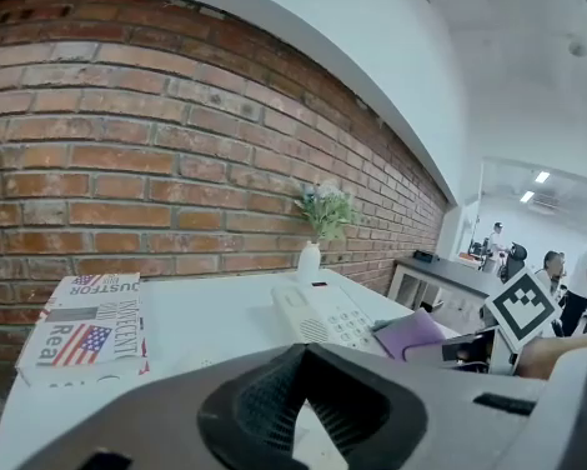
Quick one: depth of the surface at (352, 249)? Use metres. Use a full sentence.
In this image, the depth of the surface at (352, 249) is roughly 0.86 m.

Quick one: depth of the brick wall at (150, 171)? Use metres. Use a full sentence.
The brick wall at (150, 171) appears at a camera distance of 0.35 m.

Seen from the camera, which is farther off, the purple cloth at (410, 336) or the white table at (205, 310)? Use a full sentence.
As for the purple cloth at (410, 336) and the white table at (205, 310), the farther away is the white table.

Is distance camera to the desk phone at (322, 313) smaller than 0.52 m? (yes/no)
Yes.

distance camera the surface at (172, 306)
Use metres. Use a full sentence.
The range from the camera to the surface at (172, 306) is 0.32 m.

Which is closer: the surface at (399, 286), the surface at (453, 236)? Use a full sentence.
In the comparison between the surface at (399, 286) and the surface at (453, 236), the closer to the camera is the surface at (399, 286).

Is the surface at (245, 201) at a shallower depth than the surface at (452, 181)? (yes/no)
Yes.

